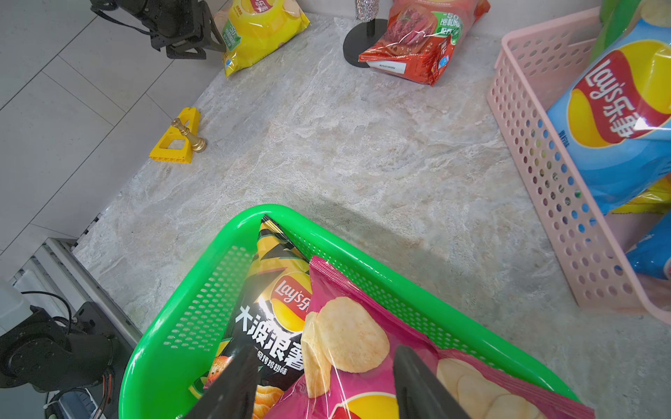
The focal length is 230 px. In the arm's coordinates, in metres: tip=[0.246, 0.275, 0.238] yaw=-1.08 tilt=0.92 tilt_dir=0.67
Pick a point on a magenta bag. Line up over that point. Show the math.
Magenta bag: at (360, 396)
Spot straight below the gripper: (355, 348)
Error right in the picture ≈ 0.003 m
Error up in the picture ≈ -0.026 m
Picture right, in the arm's axes = (cos(yaw), sin(yaw)) = (cos(-1.08), sin(-1.08)) = (0.471, -0.882)
Picture up, in the arm's axes = (-sin(yaw), cos(yaw)) = (0.882, 0.471)
Move = error right · picture right + error up · picture up = 0.003 · (0.471, -0.882) + (-0.026) · (0.882, 0.471) = (-0.022, -0.015) m
Goal = tip + move = (0.246, 0.275) + (-0.022, -0.015) = (0.224, 0.260) m
Length of the move = √((-0.022)² + (-0.015)²) = 0.027 m
Lined up before moving (within 0.02 m)? 0.027 ≥ 0.02, so no
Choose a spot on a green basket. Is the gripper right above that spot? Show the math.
Green basket: at (173, 355)
Spot straight below the gripper: (355, 348)
Error right in the picture ≈ -0.223 m
Error up in the picture ≈ -0.012 m
Picture right, in the arm's axes = (cos(yaw), sin(yaw)) = (cos(-1.08), sin(-1.08)) = (0.471, -0.882)
Picture up, in the arm's axes = (-sin(yaw), cos(yaw)) = (0.882, 0.471)
Move = error right · picture right + error up · picture up = -0.223 · (0.471, -0.882) + (-0.012) · (0.882, 0.471) = (-0.116, 0.191) m
Goal = tip + move = (0.246, 0.275) + (-0.116, 0.191) = (0.130, 0.466) m
Length of the move = √((-0.116)² + 0.191²) = 0.223 m
Lined up (within 0.02 m)? 0.223 ≥ 0.02, so no
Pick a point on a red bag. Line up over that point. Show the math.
Red bag: at (413, 51)
Spot straight below the gripper: (355, 348)
Error right in the picture ≈ 0.102 m
Error up in the picture ≈ 0.386 m
Picture right, in the arm's axes = (cos(yaw), sin(yaw)) = (cos(-1.08), sin(-1.08)) = (0.471, -0.882)
Picture up, in the arm's axes = (-sin(yaw), cos(yaw)) = (0.882, 0.471)
Move = error right · picture right + error up · picture up = 0.102 · (0.471, -0.882) + 0.386 · (0.882, 0.471) = (0.388, 0.092) m
Goal = tip + move = (0.246, 0.275) + (0.388, 0.092) = (0.634, 0.367) m
Length of the move = √(0.388² + 0.092²) = 0.399 m
Lined up before moving (within 0.02 m)? 0.399 ≥ 0.02, so no
